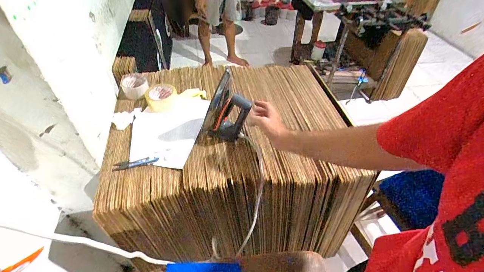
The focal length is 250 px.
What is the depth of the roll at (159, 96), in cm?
85.1
